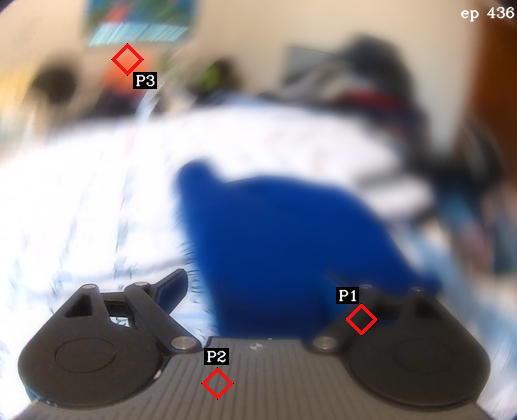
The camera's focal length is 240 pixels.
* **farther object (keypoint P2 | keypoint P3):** Keypoint P3
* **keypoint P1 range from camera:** 72 millimetres
